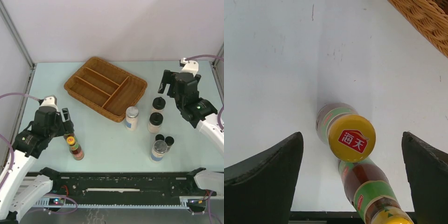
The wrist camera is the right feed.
measured distance the spot at pixel (322, 179) to the yellow cap @ (351, 137) = 8.4 inches
the spot at pixel (262, 118) distance to camera = 12.4 inches
the spot at pixel (277, 87) z-depth = 12.5 inches
